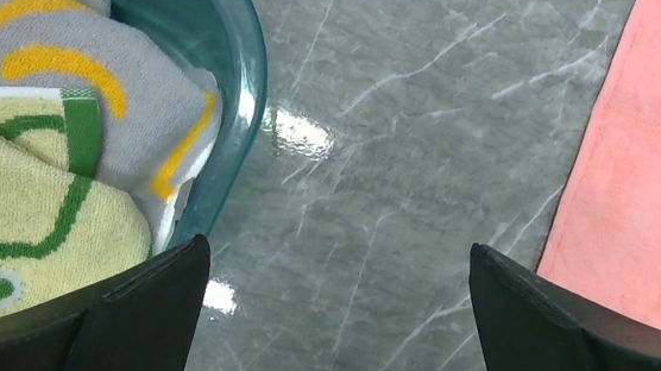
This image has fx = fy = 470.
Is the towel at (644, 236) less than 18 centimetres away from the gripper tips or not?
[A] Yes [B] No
B
